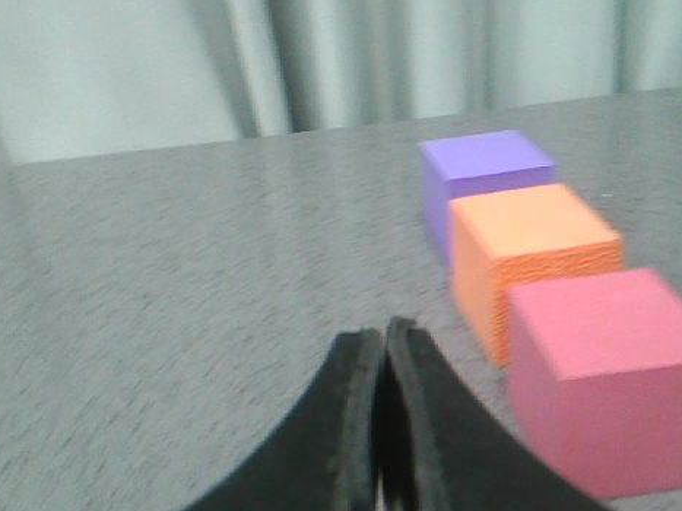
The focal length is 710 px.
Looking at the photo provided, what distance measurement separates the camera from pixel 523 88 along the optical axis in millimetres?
656

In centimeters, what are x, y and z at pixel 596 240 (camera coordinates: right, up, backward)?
(11.1, 0.7, -30.8)

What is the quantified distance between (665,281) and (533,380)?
157mm

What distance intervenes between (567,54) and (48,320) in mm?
480

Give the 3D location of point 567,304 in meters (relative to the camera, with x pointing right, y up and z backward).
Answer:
(0.085, -0.018, -0.268)

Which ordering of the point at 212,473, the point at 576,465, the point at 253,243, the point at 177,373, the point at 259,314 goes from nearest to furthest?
the point at 576,465 → the point at 212,473 → the point at 177,373 → the point at 259,314 → the point at 253,243

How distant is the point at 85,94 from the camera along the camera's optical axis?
607mm

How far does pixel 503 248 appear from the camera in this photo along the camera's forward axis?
0.310 metres

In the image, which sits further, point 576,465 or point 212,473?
point 212,473

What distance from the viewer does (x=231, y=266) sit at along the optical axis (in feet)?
1.435

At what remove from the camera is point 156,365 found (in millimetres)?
360

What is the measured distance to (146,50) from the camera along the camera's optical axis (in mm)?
593

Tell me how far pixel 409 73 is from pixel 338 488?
600 mm

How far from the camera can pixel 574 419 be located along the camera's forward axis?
24.2cm

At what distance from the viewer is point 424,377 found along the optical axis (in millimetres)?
100

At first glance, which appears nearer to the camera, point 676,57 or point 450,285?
point 450,285

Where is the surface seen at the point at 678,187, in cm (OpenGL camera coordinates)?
(22.8, 4.6, -47.4)

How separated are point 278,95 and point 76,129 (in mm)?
173

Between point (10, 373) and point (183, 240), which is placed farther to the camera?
point (183, 240)

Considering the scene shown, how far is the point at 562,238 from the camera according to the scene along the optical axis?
1.024 ft

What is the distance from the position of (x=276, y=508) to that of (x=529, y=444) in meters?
0.239

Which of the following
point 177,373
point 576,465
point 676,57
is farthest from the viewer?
point 676,57

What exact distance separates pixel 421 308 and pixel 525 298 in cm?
11.0
